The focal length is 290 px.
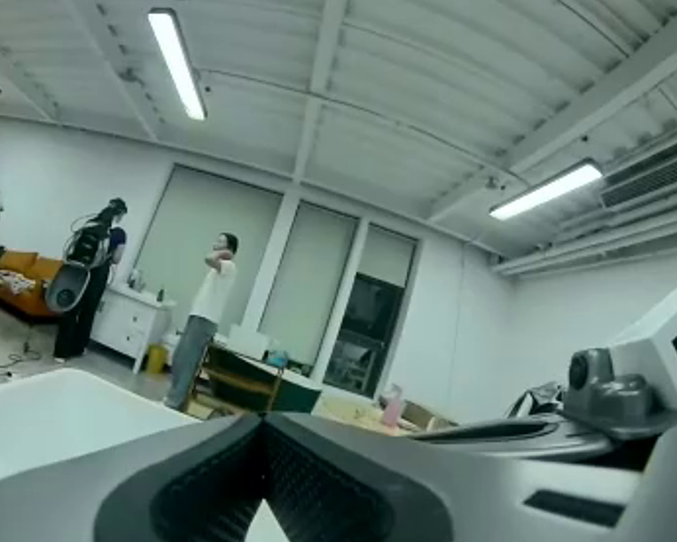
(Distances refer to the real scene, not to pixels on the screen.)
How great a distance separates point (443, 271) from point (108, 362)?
407.9 cm

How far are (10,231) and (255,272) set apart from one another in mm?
3485

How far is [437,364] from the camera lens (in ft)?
12.337

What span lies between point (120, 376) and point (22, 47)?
368.8cm

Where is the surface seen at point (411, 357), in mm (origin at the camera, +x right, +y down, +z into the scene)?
(928, 1049, 3675)

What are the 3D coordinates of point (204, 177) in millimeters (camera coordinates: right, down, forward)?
(-1667, -1238, 3427)

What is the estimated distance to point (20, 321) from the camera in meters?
1.871

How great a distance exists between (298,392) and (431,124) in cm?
258.8

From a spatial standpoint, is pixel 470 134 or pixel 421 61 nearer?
pixel 421 61

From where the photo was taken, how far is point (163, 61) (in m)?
1.988

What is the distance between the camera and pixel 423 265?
12.845ft

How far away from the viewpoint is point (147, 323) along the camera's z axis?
8.056 ft

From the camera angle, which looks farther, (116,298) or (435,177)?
(435,177)

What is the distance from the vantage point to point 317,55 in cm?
169.9

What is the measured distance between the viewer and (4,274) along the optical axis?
6.299 ft

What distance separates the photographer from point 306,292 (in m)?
3.587

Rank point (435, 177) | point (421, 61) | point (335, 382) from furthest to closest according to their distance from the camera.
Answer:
1. point (335, 382)
2. point (435, 177)
3. point (421, 61)

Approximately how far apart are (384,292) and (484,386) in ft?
6.284

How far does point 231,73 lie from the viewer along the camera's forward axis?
2124 mm

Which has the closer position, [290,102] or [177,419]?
[177,419]

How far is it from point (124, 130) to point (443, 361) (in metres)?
5.097

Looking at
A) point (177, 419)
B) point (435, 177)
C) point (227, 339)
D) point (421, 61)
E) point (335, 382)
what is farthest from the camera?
point (335, 382)

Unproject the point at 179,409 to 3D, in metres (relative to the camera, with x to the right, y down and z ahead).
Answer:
(-1.172, 1.091, 1.906)
